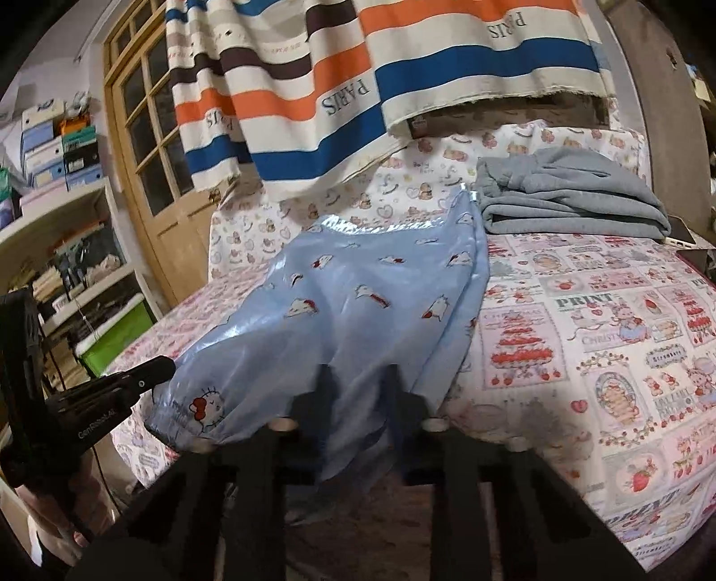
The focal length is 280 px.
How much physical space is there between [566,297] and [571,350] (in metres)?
0.06

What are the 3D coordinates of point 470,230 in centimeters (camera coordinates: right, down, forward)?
(12.0, -7.5, 27.0)

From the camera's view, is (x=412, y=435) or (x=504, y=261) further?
(x=504, y=261)

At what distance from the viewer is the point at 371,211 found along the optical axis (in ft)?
1.88

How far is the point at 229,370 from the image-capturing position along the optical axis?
14.1 centimetres

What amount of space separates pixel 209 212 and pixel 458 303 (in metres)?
1.04

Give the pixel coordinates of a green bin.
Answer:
(117, 339)

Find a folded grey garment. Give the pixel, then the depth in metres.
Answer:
(568, 201), 0.253 metres

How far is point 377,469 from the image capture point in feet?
0.35

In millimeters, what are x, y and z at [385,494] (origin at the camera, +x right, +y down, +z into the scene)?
(12, 87, 101)

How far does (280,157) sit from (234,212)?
0.881 feet

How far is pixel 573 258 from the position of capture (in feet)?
0.69

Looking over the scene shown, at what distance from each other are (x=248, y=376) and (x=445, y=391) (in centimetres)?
10.9

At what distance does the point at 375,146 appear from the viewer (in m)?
0.48

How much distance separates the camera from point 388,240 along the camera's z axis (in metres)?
0.35

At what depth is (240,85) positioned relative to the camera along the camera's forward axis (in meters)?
0.40

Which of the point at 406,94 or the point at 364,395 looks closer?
the point at 364,395

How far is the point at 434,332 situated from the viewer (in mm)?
164

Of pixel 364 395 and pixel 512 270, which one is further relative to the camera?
pixel 512 270
